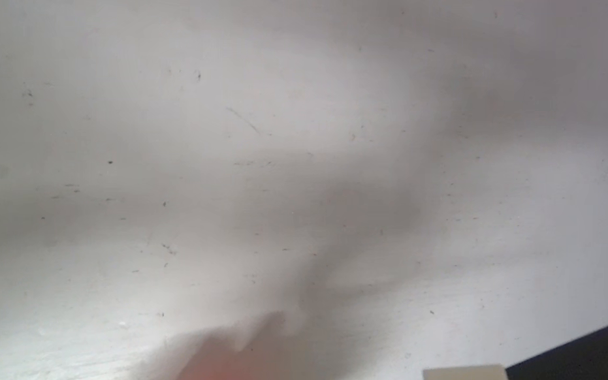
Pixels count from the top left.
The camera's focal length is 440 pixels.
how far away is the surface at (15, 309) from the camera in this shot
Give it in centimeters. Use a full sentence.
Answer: The estimated depth of the surface at (15, 309) from the camera is 11.1 cm.
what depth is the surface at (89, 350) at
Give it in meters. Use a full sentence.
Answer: In camera coordinates, the surface at (89, 350) has a depth of 0.126 m.
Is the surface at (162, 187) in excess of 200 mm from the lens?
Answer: Nope.
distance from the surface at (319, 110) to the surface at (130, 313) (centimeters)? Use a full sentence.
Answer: The surface at (319, 110) and the surface at (130, 313) sit about 10.4 cm from each other.
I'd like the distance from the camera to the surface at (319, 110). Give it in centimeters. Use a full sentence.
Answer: The range from the camera to the surface at (319, 110) is 18.4 cm.
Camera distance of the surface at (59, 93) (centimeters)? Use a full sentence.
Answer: In this image, the depth of the surface at (59, 93) is roughly 11.6 cm.
